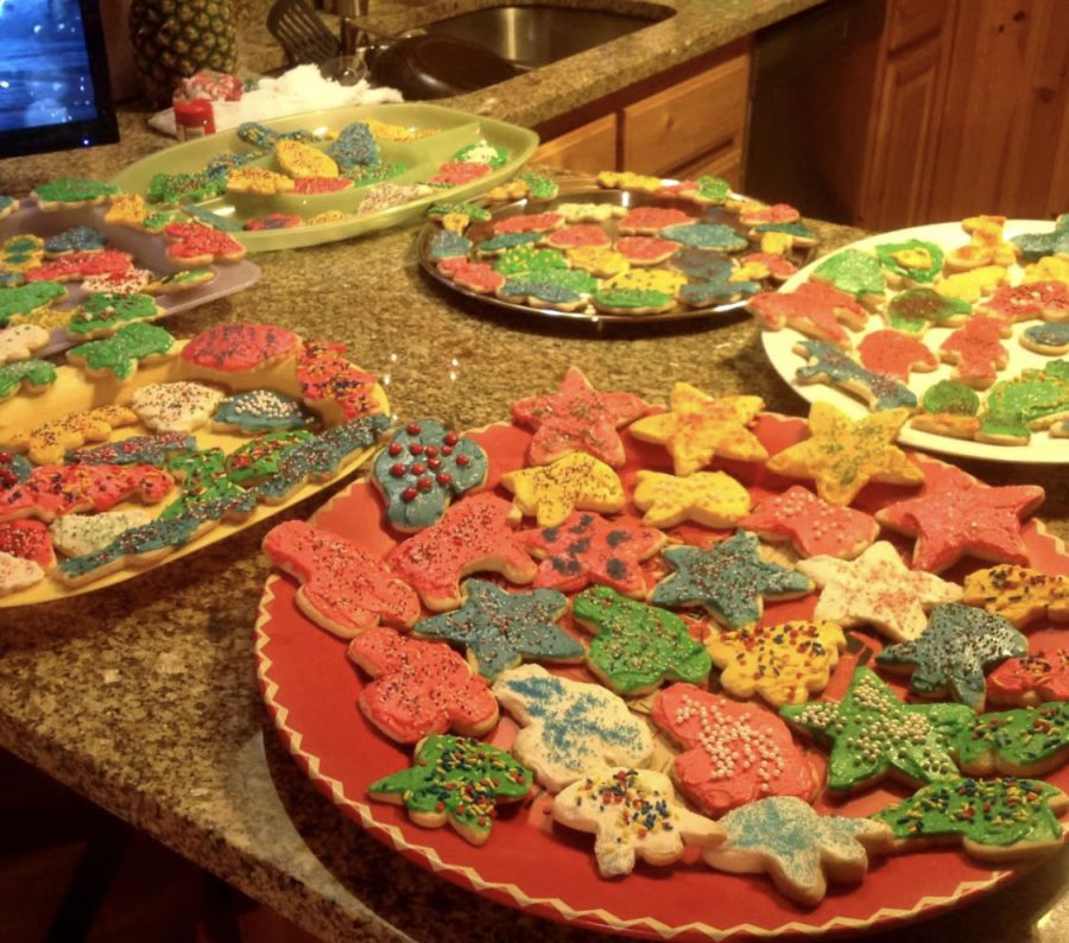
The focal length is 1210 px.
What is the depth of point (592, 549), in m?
0.86
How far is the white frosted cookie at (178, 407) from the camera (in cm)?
107.4
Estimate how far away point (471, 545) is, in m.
0.86
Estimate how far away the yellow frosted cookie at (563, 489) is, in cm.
92.3
